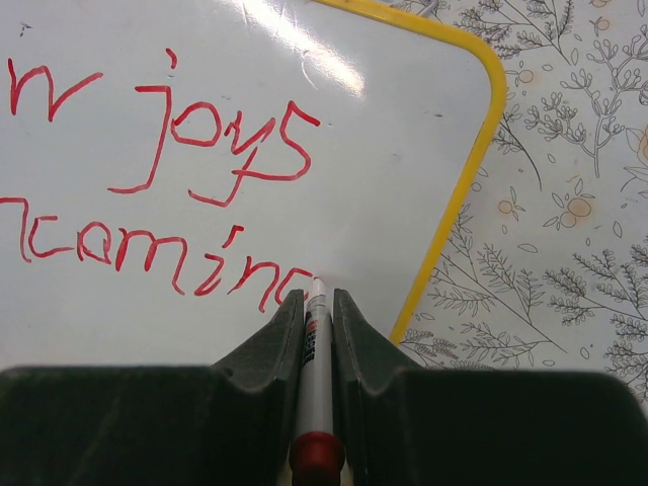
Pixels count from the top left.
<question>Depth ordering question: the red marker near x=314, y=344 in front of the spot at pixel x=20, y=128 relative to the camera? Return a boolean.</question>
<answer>True</answer>
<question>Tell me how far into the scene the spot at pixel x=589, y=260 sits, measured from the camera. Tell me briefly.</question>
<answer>23.9 centimeters or so.</answer>
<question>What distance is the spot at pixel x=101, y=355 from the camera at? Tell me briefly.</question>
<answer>23.0 centimeters.</answer>
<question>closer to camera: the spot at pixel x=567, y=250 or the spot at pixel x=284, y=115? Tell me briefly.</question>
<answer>The spot at pixel x=284, y=115 sits closer.</answer>
